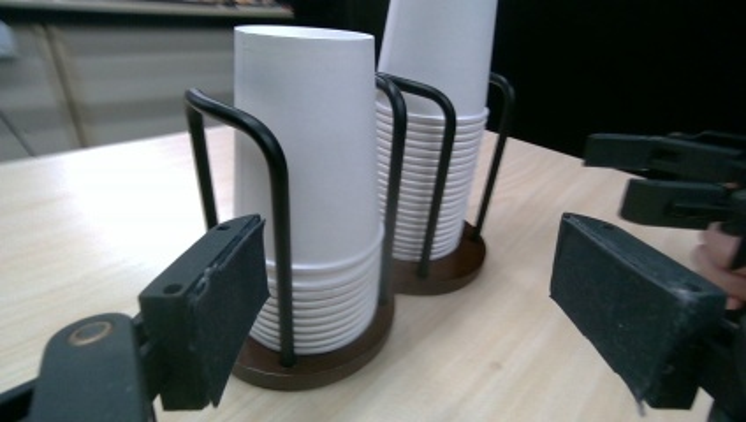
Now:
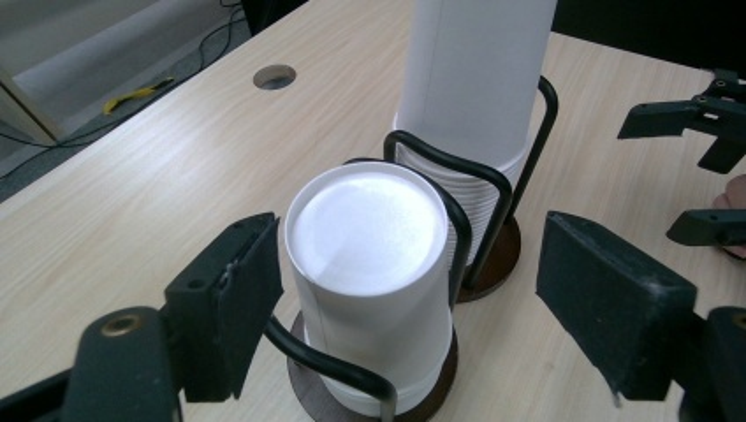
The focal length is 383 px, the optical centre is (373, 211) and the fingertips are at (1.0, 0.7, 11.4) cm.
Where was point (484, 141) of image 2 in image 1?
[441, 81]
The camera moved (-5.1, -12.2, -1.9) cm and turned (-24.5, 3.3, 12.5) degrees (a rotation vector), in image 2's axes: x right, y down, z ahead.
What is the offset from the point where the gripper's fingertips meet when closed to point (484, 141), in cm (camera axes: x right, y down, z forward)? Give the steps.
Match in image 1: (441, 81)
Lens distortion: small
Corrected for the turn = (441, 81) rotated by (24.5, -3.3, -12.5) degrees = (375, -160)
Disparity in y = -160 - 141 = -301 px
Pixels from centre = -160 - 211 = -371 px
Depth = (focal length * move down - pixels from centre * move ahead) / disparity = (383 * (-12.2) - (-371) * (-1.9)) / (-301) = (-4672.6 - 704.9) / (-301) = -5377.5 / (-301) = 17.9 cm
Right of the camera = (x - centre x) * depth / focal length = (484 - 373) * 17.9 / 383 = 5.2 cm
Down from the camera = (y - centre y) * depth / focal length = (141 - 211) * 17.9 / 383 = -3.3 cm
From the fingertips = (right, down, depth) - fingertips = (5.2, -3.3, 17.9) - (1.0, 0.7, 11.4) = (4.2, -4.0, 6.5) cm
Between the fingers? no
